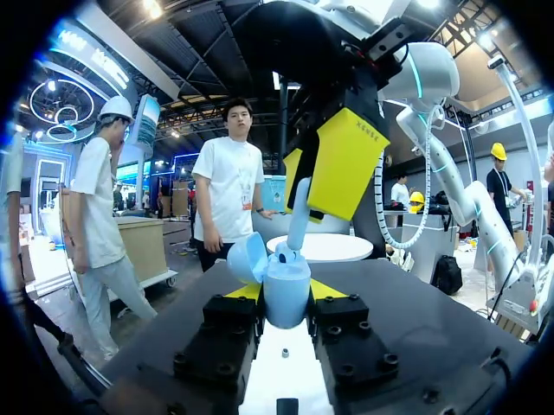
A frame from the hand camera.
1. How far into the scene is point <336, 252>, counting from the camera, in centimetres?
89.4
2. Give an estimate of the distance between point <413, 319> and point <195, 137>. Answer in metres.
7.216
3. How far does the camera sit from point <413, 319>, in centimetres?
24.7
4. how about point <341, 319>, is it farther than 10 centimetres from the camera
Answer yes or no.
no
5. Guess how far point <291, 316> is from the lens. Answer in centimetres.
9.4
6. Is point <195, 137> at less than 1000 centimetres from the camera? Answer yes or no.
yes
